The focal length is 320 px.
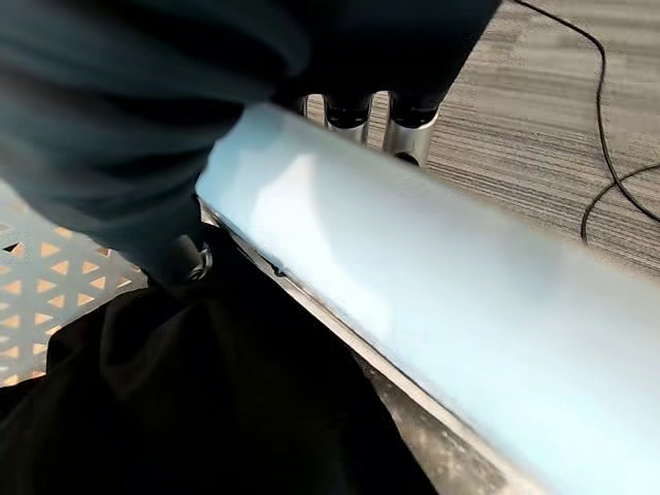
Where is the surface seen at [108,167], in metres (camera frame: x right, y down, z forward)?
(-0.039, -0.018, 0.062)

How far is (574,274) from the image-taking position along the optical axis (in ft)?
0.195

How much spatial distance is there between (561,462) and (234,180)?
89 millimetres

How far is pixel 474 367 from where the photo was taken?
66 mm

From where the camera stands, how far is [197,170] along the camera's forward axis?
0.226ft

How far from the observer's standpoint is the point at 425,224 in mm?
69

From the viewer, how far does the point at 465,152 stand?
0.635 m

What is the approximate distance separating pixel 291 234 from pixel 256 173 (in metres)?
0.017

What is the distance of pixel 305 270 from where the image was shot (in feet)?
0.264

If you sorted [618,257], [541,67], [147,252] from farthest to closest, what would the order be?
1. [541,67]
2. [618,257]
3. [147,252]

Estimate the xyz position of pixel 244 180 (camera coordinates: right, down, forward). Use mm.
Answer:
(-17, -20, 79)

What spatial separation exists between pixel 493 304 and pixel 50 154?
86 mm

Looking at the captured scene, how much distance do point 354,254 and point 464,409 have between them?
0.134 ft

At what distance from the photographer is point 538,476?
0.211ft

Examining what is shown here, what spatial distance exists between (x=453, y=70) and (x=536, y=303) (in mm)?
62

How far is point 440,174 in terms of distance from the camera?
2.094ft

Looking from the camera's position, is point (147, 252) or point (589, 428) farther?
point (147, 252)

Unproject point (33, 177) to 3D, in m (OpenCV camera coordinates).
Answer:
(-0.053, -0.016, 0.061)

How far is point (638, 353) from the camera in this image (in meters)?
0.053

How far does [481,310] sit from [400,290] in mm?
16

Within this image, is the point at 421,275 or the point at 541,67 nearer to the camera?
the point at 421,275

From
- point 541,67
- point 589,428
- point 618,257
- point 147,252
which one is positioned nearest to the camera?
point 589,428

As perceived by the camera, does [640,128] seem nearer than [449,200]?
No
